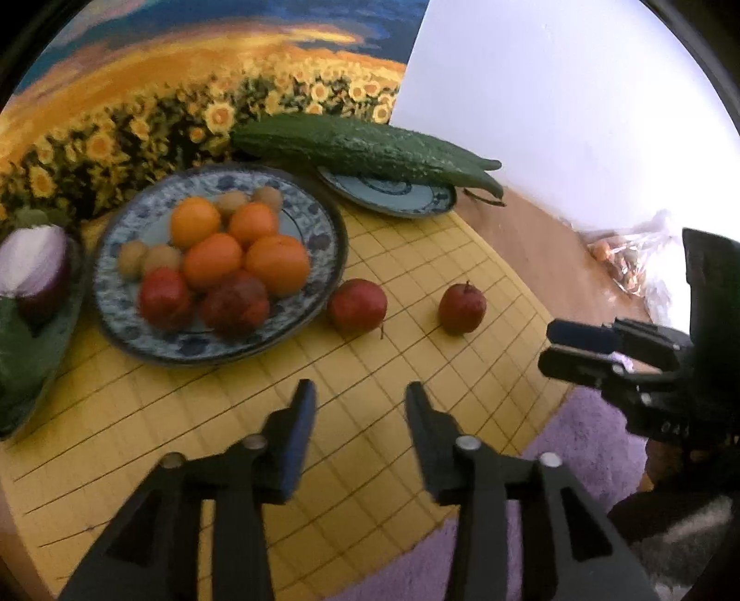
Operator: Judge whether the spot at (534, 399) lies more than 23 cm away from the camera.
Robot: no
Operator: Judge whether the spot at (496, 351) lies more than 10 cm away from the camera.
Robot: yes
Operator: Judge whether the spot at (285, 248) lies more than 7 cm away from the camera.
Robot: yes
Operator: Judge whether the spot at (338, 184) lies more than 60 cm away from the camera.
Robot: no
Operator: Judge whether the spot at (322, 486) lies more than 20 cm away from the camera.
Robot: no
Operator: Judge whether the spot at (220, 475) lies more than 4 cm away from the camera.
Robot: yes
